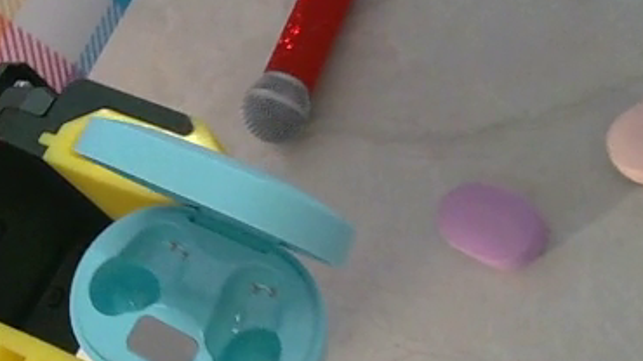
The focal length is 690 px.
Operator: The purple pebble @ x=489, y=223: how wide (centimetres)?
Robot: 4.3 centimetres
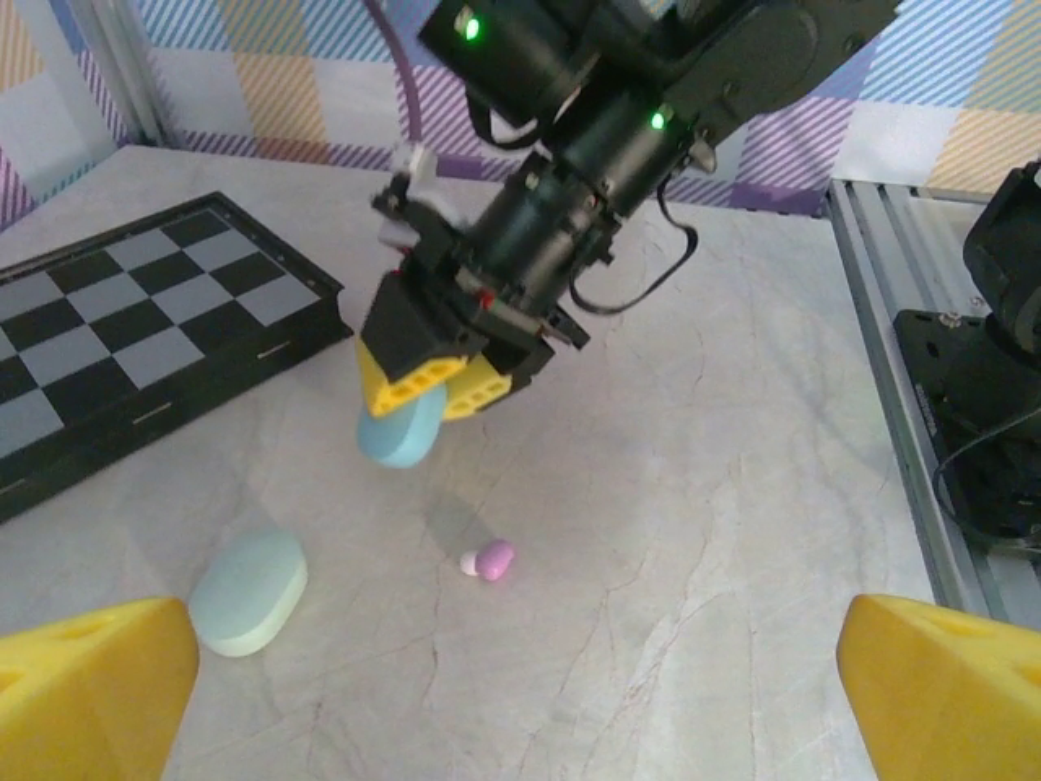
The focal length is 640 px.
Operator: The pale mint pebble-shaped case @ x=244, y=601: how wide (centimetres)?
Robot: 4.4 centimetres
